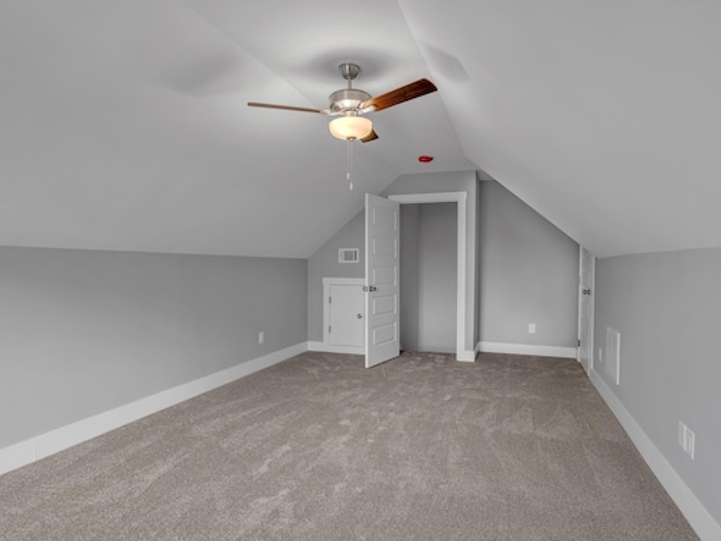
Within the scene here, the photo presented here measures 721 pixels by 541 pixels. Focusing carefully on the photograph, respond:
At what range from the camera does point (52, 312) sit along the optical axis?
2.85 meters

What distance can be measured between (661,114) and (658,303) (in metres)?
1.61

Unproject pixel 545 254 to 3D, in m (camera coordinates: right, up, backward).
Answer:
(2.37, 0.20, -5.53)

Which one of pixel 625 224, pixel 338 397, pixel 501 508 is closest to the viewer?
pixel 501 508

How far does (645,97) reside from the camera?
1.24 meters

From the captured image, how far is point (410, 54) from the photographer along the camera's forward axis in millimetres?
2472

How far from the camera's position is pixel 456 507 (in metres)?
2.07

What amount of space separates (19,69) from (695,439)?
3.22 meters

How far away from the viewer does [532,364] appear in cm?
505

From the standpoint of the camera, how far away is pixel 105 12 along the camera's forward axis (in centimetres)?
182

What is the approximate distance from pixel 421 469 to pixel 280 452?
2.89 feet

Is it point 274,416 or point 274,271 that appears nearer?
point 274,416

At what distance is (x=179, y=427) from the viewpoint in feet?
10.5

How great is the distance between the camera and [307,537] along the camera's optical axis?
187 cm

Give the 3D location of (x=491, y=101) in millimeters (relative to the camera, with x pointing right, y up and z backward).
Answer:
(689, 885, -2306)

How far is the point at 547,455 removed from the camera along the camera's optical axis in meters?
2.62

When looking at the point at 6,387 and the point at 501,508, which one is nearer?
the point at 501,508

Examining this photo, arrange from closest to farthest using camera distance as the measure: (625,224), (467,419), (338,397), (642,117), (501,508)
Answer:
(642,117), (501,508), (625,224), (467,419), (338,397)

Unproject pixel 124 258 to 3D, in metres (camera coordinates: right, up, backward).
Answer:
(-1.73, 0.08, -3.37)

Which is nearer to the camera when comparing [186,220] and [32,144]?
[32,144]

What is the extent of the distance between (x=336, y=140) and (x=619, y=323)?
2.71 metres

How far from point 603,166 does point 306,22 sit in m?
1.55

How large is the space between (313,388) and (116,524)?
2.26m
